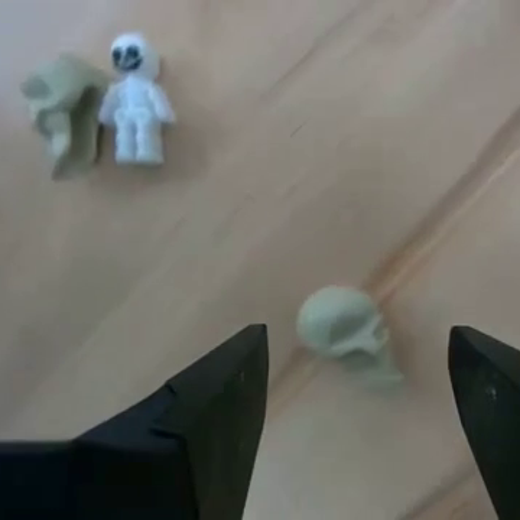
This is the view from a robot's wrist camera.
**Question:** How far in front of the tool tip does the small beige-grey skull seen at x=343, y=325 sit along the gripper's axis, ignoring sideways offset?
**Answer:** 1.2 centimeters

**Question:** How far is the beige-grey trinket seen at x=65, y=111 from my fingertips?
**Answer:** 10.0 centimeters

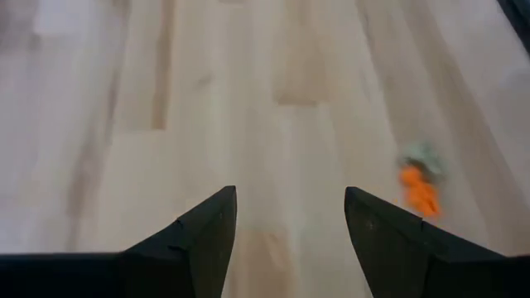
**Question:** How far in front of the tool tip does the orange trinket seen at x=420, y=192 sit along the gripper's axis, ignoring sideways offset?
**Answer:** 6.6 centimeters

